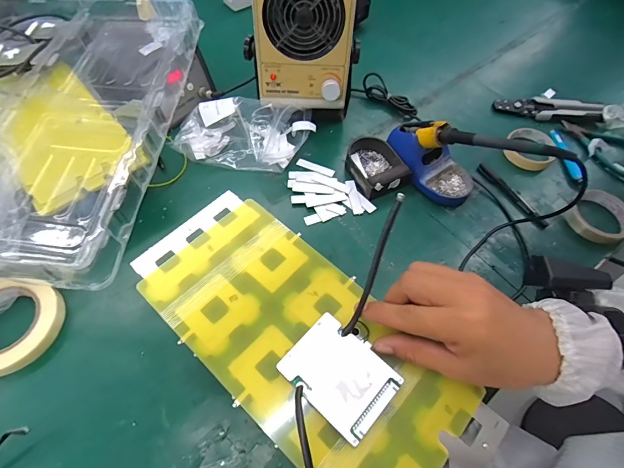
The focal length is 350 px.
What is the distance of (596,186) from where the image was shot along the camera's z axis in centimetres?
58.0

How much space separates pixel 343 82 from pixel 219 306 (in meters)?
0.406

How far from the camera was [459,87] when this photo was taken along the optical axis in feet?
2.219

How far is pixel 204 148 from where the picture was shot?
57.5cm

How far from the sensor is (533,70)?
2.494ft

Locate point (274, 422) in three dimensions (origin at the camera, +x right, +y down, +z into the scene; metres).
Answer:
(-0.028, 0.141, 0.265)

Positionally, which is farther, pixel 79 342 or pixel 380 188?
pixel 380 188

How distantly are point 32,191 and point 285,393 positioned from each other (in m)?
0.402

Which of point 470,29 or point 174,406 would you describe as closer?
point 174,406

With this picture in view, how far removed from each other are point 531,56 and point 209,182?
73.3 centimetres

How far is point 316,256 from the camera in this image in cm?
33.8

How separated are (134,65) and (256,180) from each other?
252 mm

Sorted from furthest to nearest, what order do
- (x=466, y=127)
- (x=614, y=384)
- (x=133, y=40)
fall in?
(x=466, y=127) → (x=133, y=40) → (x=614, y=384)

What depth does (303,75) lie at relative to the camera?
545mm

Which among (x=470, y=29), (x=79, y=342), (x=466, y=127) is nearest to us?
(x=79, y=342)

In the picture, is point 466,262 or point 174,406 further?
point 466,262

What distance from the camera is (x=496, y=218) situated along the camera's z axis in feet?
1.768

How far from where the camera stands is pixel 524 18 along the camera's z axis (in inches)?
32.76

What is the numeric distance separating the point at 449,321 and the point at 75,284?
1.209ft

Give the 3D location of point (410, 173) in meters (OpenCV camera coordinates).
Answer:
(0.151, -0.092, 0.543)

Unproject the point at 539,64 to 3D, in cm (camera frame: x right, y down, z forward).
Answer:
(49.8, -37.2, 77.7)

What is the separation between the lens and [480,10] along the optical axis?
0.860 m

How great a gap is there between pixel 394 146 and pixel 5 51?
605 mm
